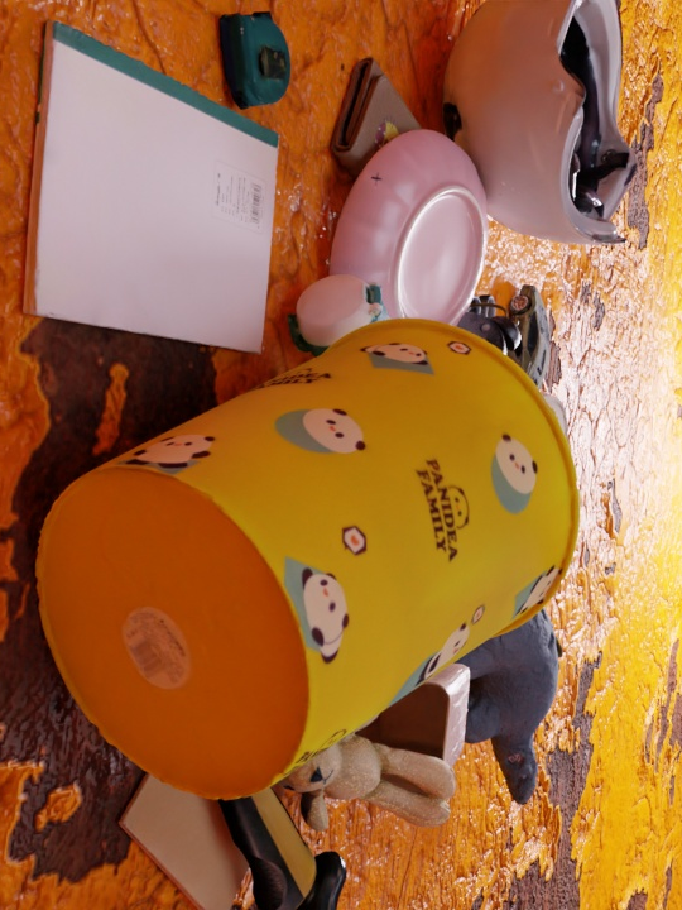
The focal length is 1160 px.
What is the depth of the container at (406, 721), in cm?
94.6
